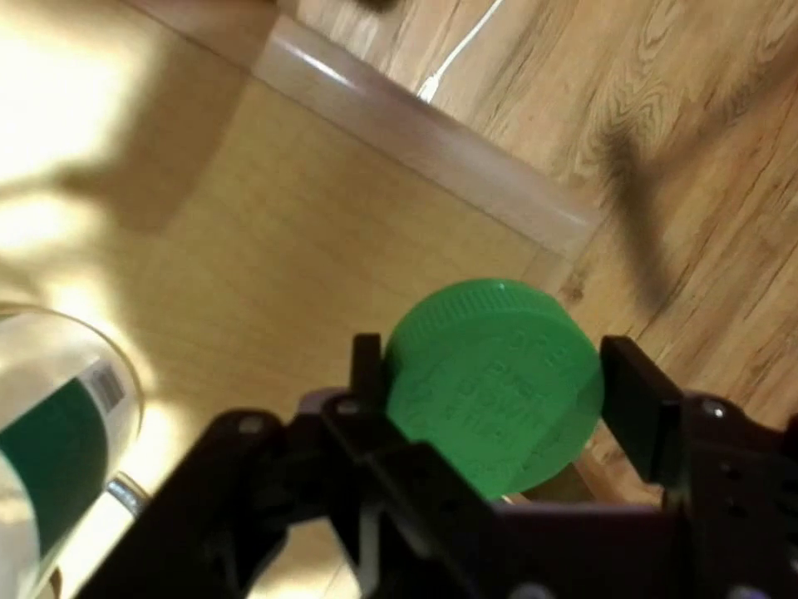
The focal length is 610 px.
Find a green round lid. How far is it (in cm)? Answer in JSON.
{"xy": [492, 356], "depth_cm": 14.8}
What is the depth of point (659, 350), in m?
1.203
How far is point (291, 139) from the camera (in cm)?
23.0
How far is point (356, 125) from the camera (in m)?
0.232
